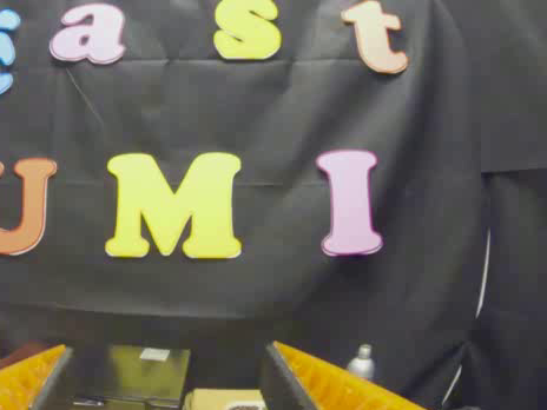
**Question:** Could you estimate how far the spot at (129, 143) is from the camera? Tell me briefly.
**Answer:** Close to 36.6 inches.

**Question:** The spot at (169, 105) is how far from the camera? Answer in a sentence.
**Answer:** I'd say 37.5 inches.

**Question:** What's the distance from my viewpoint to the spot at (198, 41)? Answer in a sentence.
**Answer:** The spot at (198, 41) sits about 38.6 inches away.

